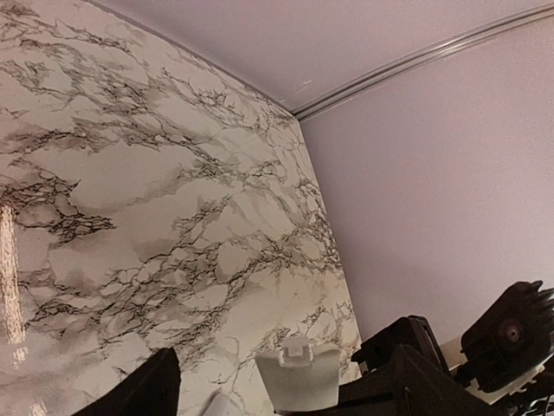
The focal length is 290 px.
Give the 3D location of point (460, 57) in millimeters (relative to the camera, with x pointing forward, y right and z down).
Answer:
(603, 476, -417)

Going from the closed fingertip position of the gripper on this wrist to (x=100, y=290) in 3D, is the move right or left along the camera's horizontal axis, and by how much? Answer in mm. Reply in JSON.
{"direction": "left", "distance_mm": 162}

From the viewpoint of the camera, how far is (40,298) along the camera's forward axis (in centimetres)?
16.9

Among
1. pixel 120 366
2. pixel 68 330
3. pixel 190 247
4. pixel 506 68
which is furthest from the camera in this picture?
pixel 506 68

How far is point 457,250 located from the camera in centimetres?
60.5

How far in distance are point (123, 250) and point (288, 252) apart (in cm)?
30.9

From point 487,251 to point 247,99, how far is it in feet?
2.110

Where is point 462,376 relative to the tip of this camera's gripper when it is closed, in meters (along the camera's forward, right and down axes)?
(0.020, 0.090, 0.029)

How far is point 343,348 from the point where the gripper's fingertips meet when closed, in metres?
0.549

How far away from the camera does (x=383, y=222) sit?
27.57 inches

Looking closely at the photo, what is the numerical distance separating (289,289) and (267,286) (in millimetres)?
58

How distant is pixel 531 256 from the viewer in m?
0.507

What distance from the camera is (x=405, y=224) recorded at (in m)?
0.672

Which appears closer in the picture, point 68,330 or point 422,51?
point 68,330

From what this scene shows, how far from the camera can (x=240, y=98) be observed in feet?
1.801

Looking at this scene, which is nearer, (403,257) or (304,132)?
(403,257)

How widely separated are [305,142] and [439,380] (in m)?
0.800

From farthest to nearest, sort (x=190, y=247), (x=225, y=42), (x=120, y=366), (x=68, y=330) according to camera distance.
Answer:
1. (x=225, y=42)
2. (x=190, y=247)
3. (x=120, y=366)
4. (x=68, y=330)

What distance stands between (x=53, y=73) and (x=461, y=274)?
822 mm

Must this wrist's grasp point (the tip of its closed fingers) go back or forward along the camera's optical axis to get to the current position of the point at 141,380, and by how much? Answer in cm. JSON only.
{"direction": "back", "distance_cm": 2.1}

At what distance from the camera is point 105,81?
0.926 feet

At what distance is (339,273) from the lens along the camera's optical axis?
683 mm

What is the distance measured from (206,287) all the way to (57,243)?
178mm

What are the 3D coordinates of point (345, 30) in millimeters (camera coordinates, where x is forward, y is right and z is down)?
(532, 136, -392)

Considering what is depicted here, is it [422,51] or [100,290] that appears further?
[422,51]

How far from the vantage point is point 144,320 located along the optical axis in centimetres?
24.7

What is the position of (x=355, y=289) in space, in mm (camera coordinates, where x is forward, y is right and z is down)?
(718, 187, 194)
